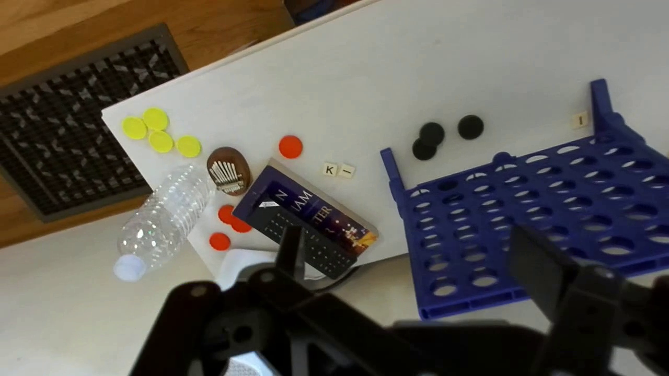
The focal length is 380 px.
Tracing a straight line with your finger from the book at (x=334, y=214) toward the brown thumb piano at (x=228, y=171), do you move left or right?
left
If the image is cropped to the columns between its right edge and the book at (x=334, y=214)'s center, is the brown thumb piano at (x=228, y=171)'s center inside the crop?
no
